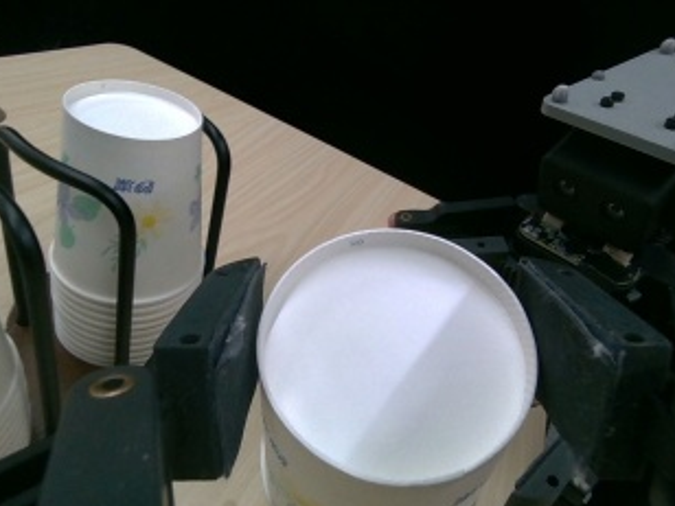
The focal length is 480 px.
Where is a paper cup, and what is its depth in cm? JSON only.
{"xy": [397, 358], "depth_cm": 8.5}
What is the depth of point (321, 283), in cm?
9.2
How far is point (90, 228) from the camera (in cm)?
19.6
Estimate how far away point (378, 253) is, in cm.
9.6
